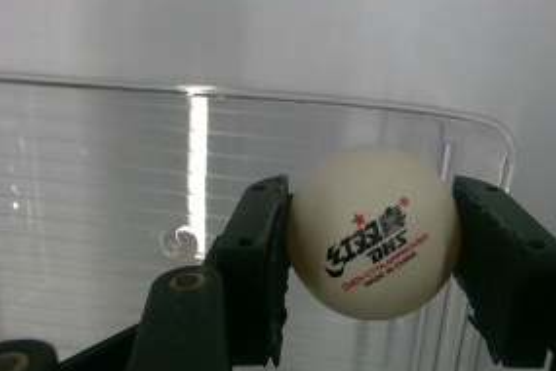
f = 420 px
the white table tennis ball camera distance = 3.3 inches
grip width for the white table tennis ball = 1.5 inches
